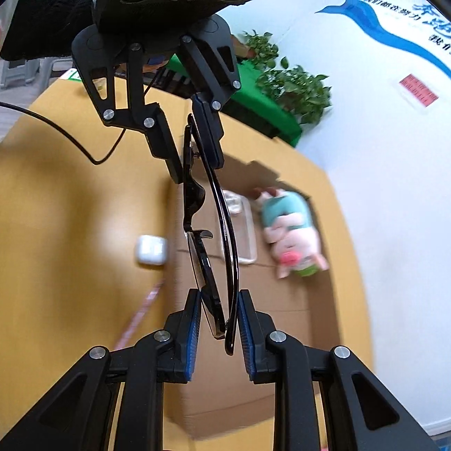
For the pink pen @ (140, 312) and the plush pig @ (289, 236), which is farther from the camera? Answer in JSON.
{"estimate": "plush pig"}
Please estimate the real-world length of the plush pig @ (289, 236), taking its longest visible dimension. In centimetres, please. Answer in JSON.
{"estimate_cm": 18.2}
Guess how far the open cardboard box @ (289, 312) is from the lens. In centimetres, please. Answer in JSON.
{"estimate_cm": 39.2}
